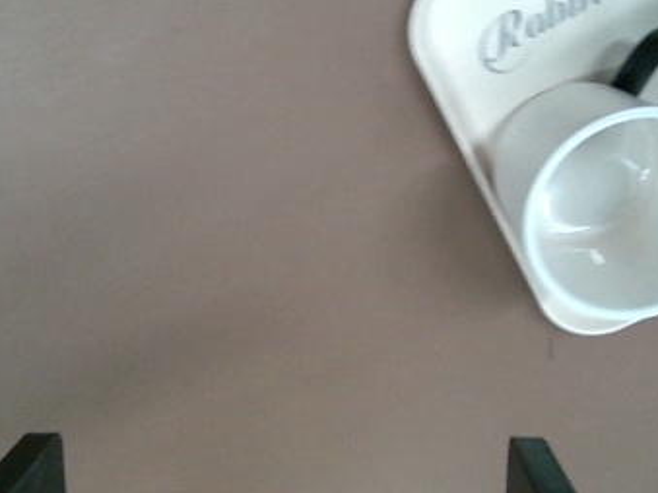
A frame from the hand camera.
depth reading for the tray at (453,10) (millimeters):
363
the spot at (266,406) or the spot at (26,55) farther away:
spot at (266,406)
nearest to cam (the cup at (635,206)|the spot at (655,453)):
cup at (635,206)
